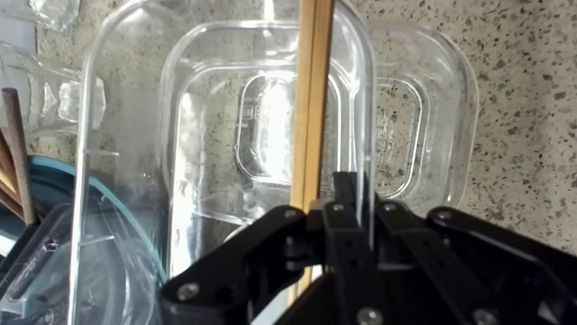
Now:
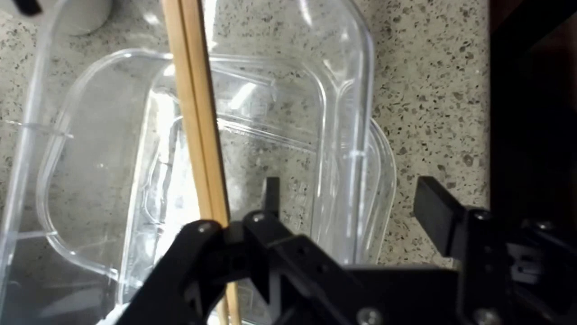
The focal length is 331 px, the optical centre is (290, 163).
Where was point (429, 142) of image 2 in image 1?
[533, 50]
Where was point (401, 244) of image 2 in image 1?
[498, 164]
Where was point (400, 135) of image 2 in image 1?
[497, 47]
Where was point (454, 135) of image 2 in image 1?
[564, 38]
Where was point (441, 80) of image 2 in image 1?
out of view
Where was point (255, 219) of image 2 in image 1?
on the gripper
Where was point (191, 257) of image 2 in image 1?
on the gripper
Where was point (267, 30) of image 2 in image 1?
out of view
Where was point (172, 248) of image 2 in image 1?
on the gripper
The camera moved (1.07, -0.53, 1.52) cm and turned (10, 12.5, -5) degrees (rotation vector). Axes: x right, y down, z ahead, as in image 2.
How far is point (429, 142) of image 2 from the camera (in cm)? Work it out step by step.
Same point in image 1: (533, 50)
Lens distortion: small
Without the rotation = (533, 50) rotated by (-10, -12.5, 5) degrees = (435, 136)
Parallax in x = 435 − 429 = 6 px, too small to triangulate
Depth ≈ 24.9 cm
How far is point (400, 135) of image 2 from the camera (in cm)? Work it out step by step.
Same point in image 1: (497, 47)
Lens distortion: small
Without the rotation = (497, 47) rotated by (-10, -12.5, 5) degrees = (407, 130)
Parallax in x = 407 − 400 = 7 px, too small to triangulate
Depth ≈ 25.2 cm
